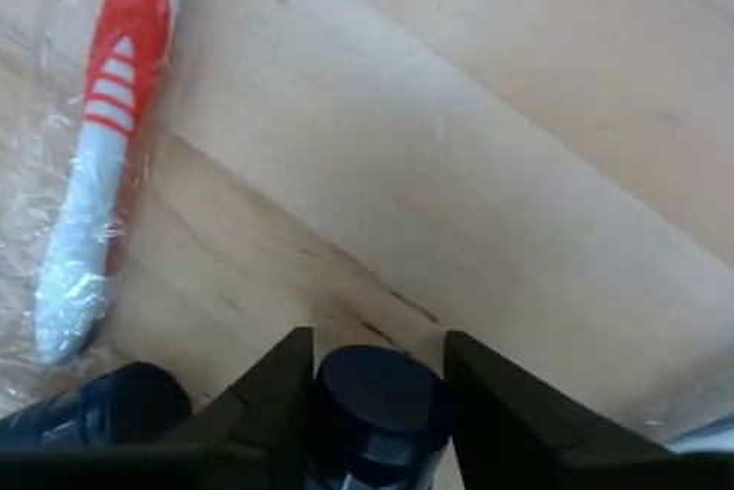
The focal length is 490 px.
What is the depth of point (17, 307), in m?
0.120
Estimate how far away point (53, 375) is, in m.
0.123
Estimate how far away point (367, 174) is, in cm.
9.9
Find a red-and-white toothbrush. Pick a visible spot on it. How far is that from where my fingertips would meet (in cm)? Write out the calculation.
Where the fingertips would meet: at (379, 350), depth: about 10.9 cm
Red-and-white toothbrush: at (134, 26), depth: about 8.9 cm
Forward = object depth - fingertip depth = 8.9 - 10.9 = -2.0 cm
Right of the fingertips: about -4.7 cm
Down from the fingertips: about -6.3 cm
Total distance = sqrt(forward^2 + right^2 + down^2) = sqrt((-2.0)^2 + (-4.7)^2 + (-6.3)^2) = 8.1 cm
